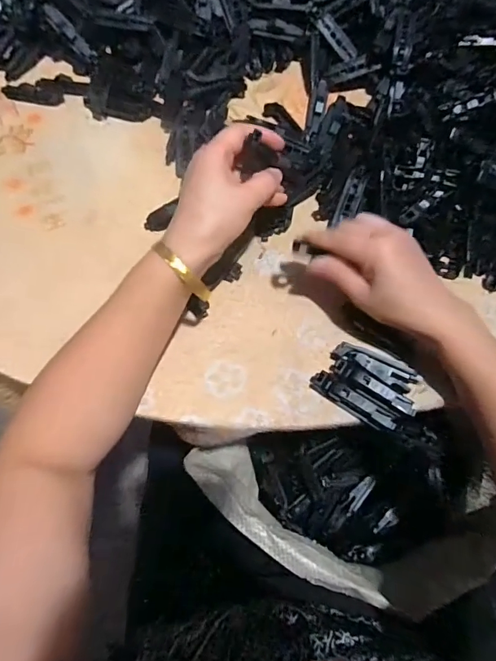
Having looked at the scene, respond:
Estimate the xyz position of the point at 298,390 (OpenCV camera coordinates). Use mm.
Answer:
(45, 52, 378)

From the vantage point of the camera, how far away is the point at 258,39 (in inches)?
19.24

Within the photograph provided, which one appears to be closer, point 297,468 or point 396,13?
point 396,13

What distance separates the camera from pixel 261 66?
502mm

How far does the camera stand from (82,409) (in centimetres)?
33.3

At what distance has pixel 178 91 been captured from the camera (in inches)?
19.09

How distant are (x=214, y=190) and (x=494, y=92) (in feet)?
0.935

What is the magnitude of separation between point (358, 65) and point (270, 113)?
4.27 inches

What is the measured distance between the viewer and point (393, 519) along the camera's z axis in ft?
1.878

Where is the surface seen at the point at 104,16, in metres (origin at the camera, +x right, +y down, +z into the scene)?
(-0.155, -0.343, 0.490)

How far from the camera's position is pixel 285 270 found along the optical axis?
0.418 metres

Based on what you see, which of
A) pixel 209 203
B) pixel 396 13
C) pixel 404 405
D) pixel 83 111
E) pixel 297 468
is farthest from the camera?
pixel 297 468

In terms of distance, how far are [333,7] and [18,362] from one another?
491 millimetres

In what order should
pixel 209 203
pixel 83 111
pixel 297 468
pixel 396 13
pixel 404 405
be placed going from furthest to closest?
1. pixel 297 468
2. pixel 83 111
3. pixel 396 13
4. pixel 404 405
5. pixel 209 203

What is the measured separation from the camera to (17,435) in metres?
0.331

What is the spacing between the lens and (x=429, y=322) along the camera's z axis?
12.62 inches

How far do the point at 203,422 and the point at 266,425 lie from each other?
0.053m

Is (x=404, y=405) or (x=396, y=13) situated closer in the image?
(x=404, y=405)

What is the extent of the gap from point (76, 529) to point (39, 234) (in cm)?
28.3

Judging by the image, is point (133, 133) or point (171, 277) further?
point (133, 133)

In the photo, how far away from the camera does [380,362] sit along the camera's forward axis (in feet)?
1.206

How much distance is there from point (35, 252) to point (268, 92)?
12.13 inches

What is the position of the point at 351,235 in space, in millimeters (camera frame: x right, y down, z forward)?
(82, -74, 340)
